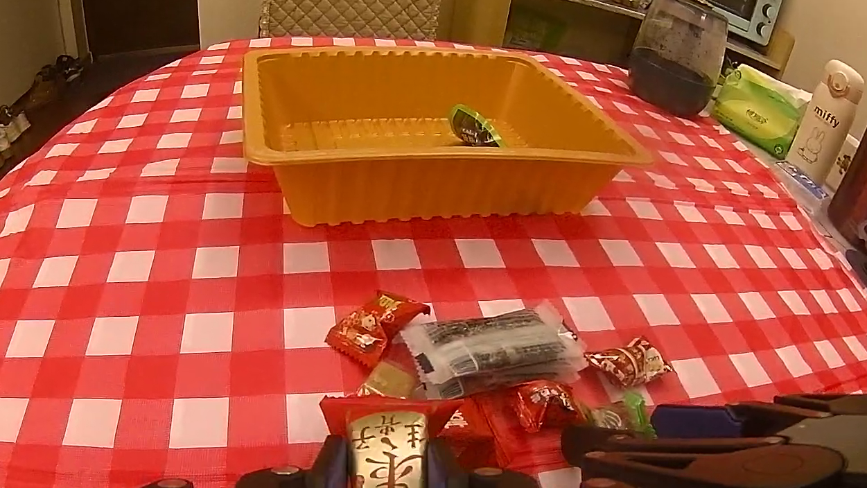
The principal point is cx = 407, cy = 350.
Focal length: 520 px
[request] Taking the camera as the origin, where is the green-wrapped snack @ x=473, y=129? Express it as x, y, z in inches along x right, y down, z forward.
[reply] (2.6, -6.0, 15.3)
